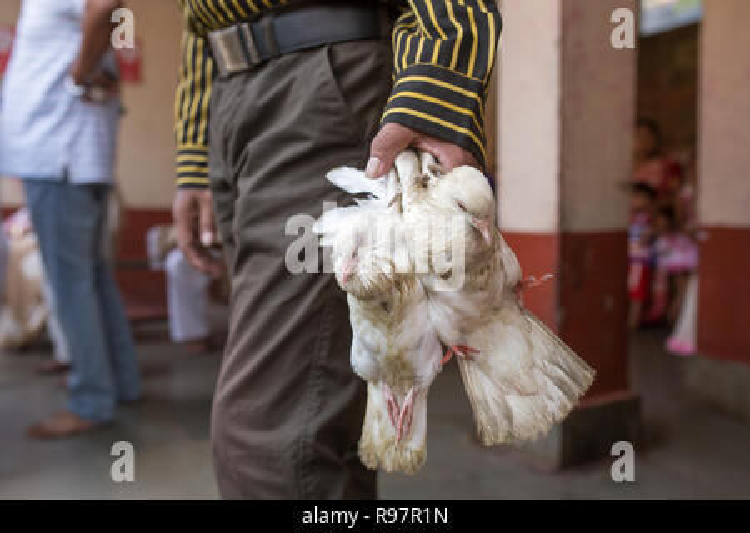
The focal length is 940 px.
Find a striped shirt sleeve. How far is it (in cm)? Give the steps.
Pixel: (194, 109)
Opposite edges: (190, 185), (195, 27)
Apparent size = √((195 − 190)² + (185 − 27)²) = 158 px
Real size ≈ 24.0 cm
Distance from the camera = focal length × real size / apparent size = 940 × 24.0 / 158 = 142.8 cm
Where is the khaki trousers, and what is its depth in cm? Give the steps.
Pixel: (274, 303)
Opposite edges: (280, 497), (297, 54)
Apparent size = √((297 − 280)² + (497 − 54)²) = 443 px
Real size ≈ 58.2 cm
Distance from the camera = focal length × real size / apparent size = 940 × 58.2 / 443 = 123.5 cm
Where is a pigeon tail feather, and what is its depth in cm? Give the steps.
Pixel: (512, 383)
Opposite edges: (480, 438), (557, 338)
Apparent size = √((557 − 480)² + (438 − 338)²) = 126 px
Real size ≈ 13.2 cm
Distance from the camera = focal length × real size / apparent size = 940 × 13.2 / 126 = 98.5 cm
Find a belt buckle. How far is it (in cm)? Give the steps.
Pixel: (234, 49)
Opposite edges: (217, 30), (252, 67)
Apparent size = √((252 − 217)² + (67 − 30)²) = 51 px
Real size ≈ 6.8 cm
Distance from the camera = focal length × real size / apparent size = 940 × 6.8 / 51 = 125.3 cm
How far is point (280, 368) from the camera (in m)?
1.234
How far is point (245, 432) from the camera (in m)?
1.257
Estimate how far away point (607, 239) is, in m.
1.681
